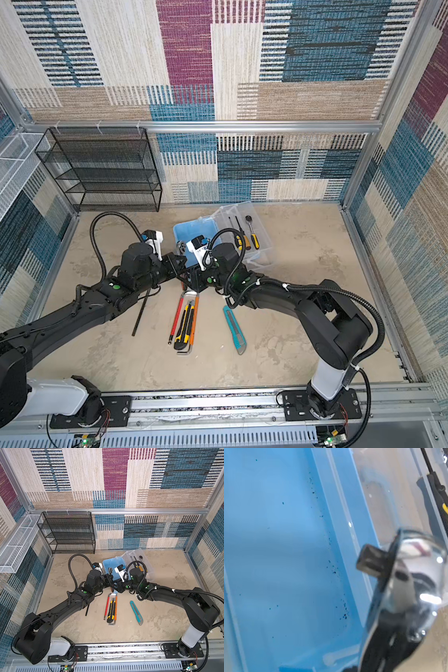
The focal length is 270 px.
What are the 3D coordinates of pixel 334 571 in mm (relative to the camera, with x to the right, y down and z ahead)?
(0, 10, 316)

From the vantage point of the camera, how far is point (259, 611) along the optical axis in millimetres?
259

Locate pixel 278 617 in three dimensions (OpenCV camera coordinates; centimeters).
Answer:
(-5.3, 5.0, 26.8)

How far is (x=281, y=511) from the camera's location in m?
0.293

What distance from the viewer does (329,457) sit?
215 mm

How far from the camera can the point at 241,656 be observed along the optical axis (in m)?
0.173

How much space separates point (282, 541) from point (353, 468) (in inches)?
4.06

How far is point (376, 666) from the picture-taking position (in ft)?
0.261

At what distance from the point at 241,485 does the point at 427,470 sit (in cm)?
19.2

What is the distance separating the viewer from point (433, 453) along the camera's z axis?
292 millimetres

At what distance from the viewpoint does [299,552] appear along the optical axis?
0.295 m

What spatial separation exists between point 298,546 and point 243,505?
0.220 feet

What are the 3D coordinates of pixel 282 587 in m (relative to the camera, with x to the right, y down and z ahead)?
(-0.051, 0.024, 0.276)

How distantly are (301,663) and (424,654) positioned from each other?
0.199 m

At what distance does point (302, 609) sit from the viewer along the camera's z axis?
0.284 meters

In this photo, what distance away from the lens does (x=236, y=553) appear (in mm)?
258

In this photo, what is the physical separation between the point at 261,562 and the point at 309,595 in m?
0.059
